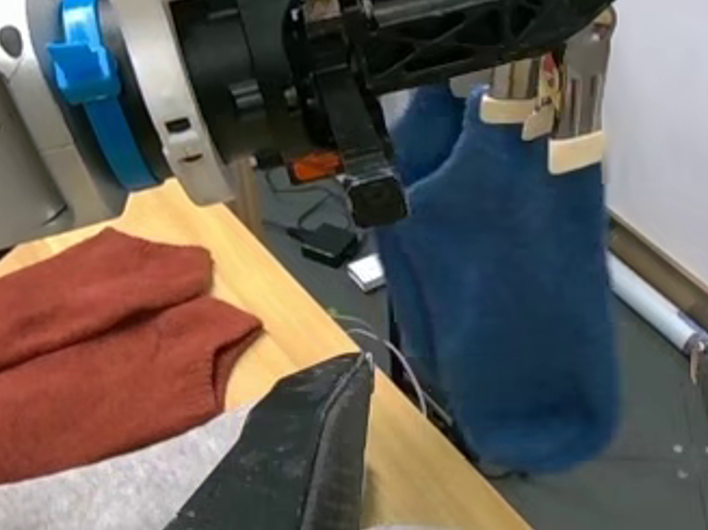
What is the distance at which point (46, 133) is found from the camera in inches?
8.44

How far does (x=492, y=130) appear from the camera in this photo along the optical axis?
0.967 feet

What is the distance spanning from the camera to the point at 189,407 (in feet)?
1.460

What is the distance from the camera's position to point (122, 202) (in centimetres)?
23.9

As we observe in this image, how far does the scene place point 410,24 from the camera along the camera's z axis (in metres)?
0.211

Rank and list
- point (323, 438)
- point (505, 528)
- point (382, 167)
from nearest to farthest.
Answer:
point (323, 438) < point (382, 167) < point (505, 528)

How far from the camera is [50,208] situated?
0.229 meters

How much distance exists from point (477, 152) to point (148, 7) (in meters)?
0.140

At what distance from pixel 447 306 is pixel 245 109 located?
0.182 metres

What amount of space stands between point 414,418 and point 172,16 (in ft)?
0.914

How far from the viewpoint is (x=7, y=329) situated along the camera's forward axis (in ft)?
1.616

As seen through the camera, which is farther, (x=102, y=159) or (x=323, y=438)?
(x=102, y=159)

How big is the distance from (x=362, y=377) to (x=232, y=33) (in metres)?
0.137

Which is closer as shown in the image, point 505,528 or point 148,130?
point 148,130

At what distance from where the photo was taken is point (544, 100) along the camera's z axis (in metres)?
0.273

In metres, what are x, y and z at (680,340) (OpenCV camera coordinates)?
(0.507, 0.118, 1.261)

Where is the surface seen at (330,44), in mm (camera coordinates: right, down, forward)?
(-5, -53, 208)

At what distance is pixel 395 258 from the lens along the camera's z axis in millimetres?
386

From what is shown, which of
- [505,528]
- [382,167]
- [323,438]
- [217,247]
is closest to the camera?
[323,438]

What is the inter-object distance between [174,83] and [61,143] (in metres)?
0.033

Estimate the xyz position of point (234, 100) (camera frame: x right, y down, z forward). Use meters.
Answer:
(-0.029, -0.040, 0.213)

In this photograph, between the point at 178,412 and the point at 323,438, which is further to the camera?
the point at 178,412

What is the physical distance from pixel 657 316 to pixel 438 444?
38.51 inches
